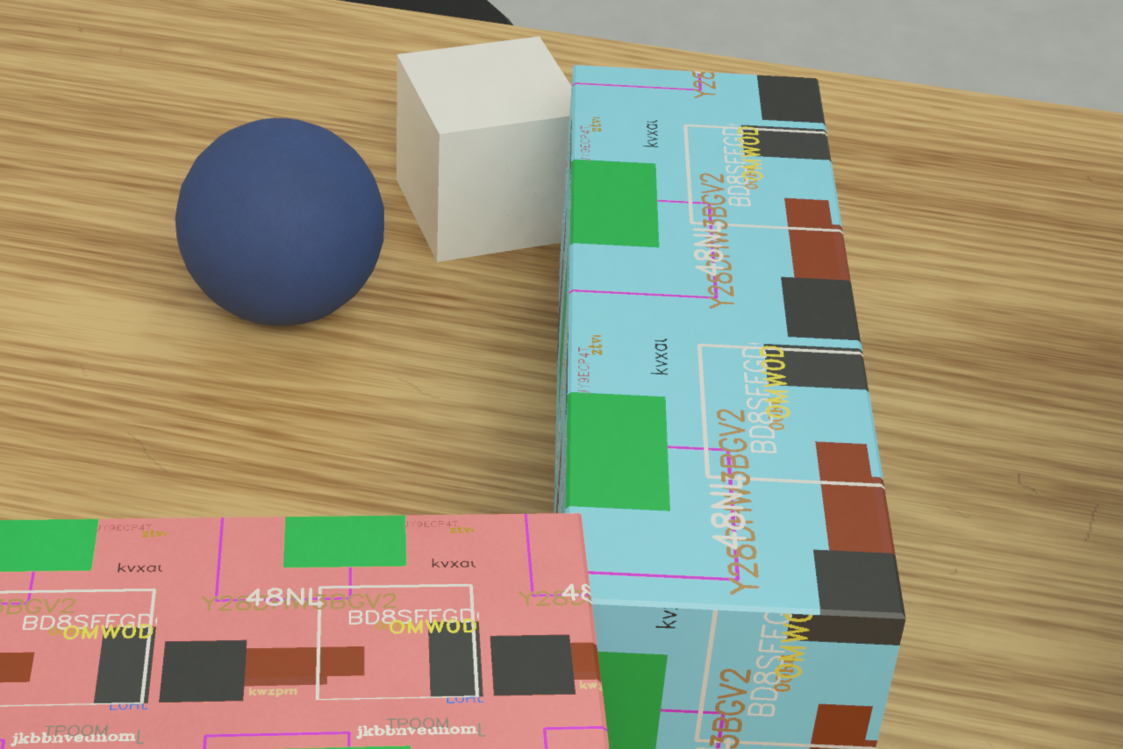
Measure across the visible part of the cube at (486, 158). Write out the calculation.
Actual size ≈ 6.2 cm
Endpoints: (472, 44), (498, 251)
Apparent size = √((498 − 472)² + (251 − 44)²) = 209 px
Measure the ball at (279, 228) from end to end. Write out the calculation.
Actual size ≈ 5.6 cm
Endpoints: (279, 117), (279, 325)
Apparent size = 325 − 117 = 208 px
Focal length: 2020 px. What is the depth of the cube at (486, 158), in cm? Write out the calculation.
Distance from the camera = focal length × actual size / apparent size = 2020 × 6.2 / 209 = 59.9 cm
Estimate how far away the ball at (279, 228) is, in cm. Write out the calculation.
Distance from the camera = focal length × actual size / apparent size = 2020 × 5.6 / 208 = 54.4 cm
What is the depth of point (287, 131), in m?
0.537
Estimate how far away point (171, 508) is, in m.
0.505
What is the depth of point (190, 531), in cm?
35.1
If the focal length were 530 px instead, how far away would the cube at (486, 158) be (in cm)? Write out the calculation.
Distance from the camera = focal length × actual size / apparent size = 530 × 6.2 / 209 = 15.7 cm
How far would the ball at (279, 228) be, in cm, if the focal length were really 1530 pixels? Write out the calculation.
Distance from the camera = focal length × actual size / apparent size = 1530 × 5.6 / 208 = 41.2 cm
